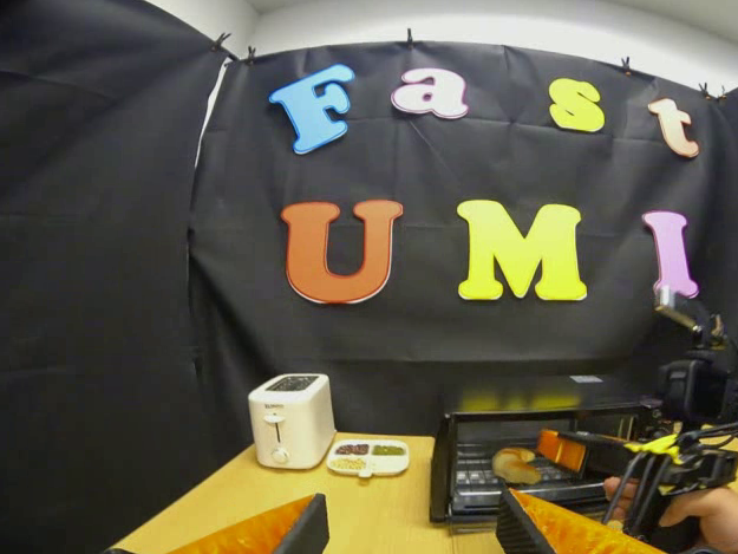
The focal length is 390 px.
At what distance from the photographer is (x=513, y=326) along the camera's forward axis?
83.2 centimetres

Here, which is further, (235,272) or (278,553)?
(235,272)

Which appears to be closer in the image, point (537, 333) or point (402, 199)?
point (537, 333)

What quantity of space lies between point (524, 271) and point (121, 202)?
3.209ft

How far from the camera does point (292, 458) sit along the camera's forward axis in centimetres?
55.4

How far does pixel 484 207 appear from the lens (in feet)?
3.013

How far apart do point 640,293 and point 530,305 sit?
0.314 m

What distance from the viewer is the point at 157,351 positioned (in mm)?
780

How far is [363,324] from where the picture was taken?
888 mm

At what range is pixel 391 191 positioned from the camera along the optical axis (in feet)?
3.134

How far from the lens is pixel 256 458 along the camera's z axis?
0.590 meters

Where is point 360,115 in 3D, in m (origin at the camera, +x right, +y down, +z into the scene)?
(-0.038, -0.541, 1.015)

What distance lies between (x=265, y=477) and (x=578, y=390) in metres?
0.512

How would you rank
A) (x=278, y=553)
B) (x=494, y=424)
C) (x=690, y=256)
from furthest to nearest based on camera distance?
(x=690, y=256)
(x=494, y=424)
(x=278, y=553)

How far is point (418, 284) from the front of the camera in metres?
0.892

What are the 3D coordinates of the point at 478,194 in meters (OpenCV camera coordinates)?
(0.275, -0.251, 0.930)

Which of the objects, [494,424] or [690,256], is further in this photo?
[690,256]

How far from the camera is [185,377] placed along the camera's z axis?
0.839m

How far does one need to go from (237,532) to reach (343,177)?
96.9 centimetres

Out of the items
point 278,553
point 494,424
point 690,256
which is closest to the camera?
point 278,553

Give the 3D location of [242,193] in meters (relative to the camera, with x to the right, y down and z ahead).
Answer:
(-0.345, -0.266, 0.969)

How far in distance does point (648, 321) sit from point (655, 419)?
572 mm

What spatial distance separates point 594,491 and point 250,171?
1102 mm
